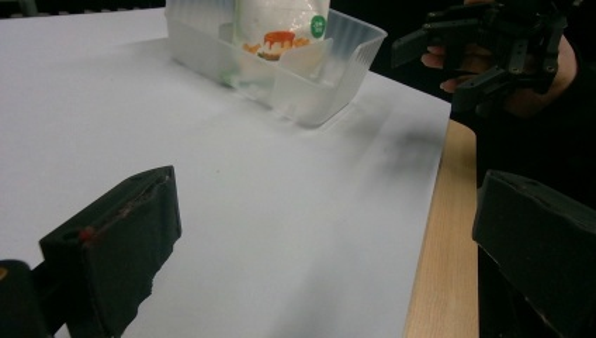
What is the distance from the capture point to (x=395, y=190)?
27.8 centimetres

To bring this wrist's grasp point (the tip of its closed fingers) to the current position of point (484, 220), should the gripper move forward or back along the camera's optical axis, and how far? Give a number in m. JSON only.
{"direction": "back", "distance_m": 0.028}

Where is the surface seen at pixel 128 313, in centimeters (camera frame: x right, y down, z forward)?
(-3.9, 3.3, 7.0)

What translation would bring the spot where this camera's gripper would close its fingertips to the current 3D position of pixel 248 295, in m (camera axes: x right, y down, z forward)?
(-0.038, 0.062, 0.056)

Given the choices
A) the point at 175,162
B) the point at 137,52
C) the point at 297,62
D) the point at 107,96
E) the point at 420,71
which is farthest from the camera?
the point at 420,71

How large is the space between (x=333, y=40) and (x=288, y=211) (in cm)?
26.3

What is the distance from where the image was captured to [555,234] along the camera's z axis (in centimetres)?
6.4

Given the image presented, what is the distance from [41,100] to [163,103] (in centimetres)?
9.5

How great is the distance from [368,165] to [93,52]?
32.8 cm

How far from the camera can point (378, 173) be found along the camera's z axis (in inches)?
11.52

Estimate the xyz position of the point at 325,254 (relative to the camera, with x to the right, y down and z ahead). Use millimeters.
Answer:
(18, 57, 204)

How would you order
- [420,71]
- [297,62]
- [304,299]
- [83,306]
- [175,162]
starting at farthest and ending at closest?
1. [420,71]
2. [297,62]
3. [175,162]
4. [304,299]
5. [83,306]

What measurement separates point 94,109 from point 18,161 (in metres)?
0.078

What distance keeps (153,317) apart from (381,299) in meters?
0.129

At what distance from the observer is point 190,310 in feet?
0.511

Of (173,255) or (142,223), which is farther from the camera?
(173,255)

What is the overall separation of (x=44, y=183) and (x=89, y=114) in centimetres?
8.5

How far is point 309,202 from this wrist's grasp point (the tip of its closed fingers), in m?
0.127

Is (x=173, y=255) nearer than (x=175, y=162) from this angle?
Yes

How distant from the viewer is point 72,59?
1.043ft

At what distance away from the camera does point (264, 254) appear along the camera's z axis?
19.3cm

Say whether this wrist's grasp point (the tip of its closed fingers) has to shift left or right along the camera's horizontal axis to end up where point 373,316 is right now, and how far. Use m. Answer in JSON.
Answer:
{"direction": "right", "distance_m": 0.034}

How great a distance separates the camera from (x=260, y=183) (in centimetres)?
24.2

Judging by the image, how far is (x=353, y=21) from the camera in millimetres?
373

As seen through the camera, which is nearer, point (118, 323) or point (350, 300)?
point (118, 323)

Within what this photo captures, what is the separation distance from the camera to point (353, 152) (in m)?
0.311

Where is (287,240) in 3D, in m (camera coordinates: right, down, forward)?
(-0.007, 0.048, 0.206)
